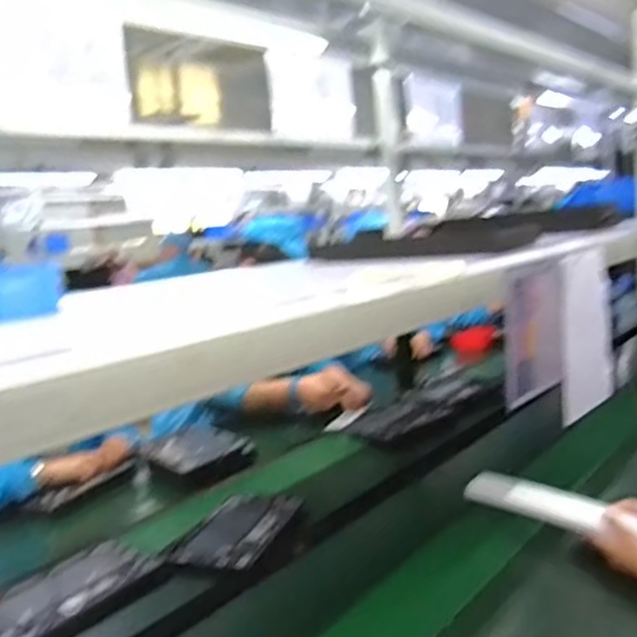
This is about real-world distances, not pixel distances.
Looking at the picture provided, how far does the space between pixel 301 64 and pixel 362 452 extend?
95.1cm

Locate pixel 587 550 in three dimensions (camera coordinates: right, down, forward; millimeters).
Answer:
(416, 358, 976)

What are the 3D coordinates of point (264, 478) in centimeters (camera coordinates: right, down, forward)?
(-11.7, 34.8, 138.0)

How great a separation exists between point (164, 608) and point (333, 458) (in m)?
0.599

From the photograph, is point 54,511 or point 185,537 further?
point 54,511

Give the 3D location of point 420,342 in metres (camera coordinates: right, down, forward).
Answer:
(0.395, 0.093, 2.446)

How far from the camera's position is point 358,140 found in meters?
1.814

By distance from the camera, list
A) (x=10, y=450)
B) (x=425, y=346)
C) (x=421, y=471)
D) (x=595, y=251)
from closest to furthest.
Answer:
(x=10, y=450)
(x=595, y=251)
(x=421, y=471)
(x=425, y=346)

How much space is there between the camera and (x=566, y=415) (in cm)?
110.8

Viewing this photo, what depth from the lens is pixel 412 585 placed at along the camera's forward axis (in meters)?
0.937

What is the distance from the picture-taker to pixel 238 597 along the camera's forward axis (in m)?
0.960

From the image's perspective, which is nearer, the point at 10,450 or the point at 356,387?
the point at 10,450

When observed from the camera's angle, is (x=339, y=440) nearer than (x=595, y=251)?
No

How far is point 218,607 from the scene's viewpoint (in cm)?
93.9

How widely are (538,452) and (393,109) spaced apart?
42.88 inches

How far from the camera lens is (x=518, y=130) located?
8.458ft

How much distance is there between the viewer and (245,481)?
53.99 inches

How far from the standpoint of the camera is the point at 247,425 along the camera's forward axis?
5.845 ft

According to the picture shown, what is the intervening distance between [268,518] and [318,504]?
100mm

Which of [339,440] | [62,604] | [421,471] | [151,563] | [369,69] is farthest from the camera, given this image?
[369,69]

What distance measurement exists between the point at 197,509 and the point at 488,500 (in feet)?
1.844

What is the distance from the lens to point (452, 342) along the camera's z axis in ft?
8.243

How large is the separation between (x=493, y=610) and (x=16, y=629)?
662 millimetres
